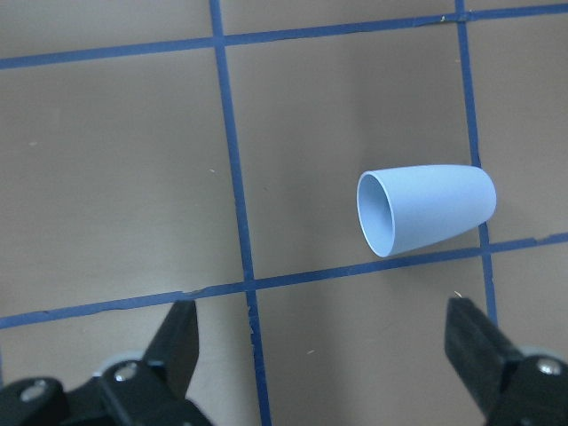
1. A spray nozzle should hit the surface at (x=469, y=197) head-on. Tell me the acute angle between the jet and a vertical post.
11°.
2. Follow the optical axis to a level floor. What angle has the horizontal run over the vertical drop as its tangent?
4°.
